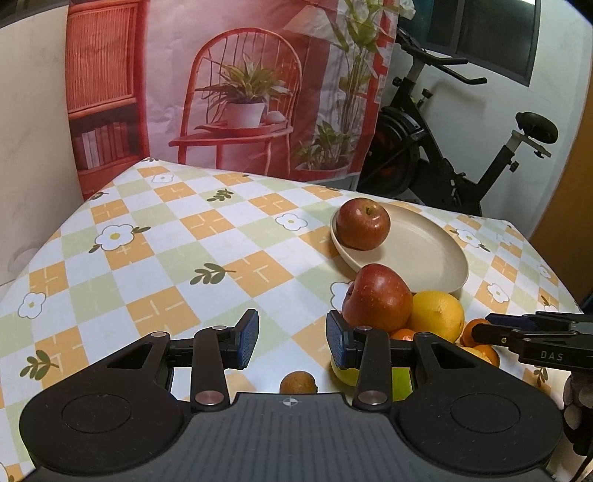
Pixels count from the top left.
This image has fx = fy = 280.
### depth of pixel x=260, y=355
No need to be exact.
217 millimetres.

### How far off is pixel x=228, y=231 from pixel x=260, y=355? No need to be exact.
176 millimetres.

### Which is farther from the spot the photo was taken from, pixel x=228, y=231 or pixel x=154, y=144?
Pixel x=154, y=144.

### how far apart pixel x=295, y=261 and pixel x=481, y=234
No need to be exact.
398 millimetres.

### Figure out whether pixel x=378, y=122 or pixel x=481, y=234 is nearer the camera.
Pixel x=481, y=234.

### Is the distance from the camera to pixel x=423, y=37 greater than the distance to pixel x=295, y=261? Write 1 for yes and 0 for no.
1

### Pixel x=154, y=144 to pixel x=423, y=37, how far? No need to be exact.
1691 millimetres.

